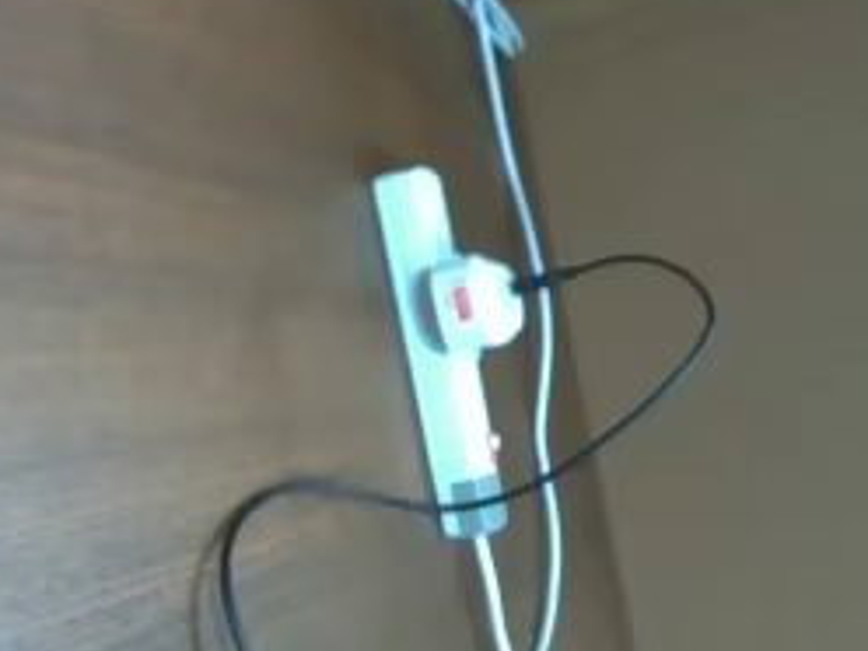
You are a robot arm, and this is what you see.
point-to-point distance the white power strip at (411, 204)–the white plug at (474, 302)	69 mm
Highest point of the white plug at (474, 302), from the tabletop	56 mm
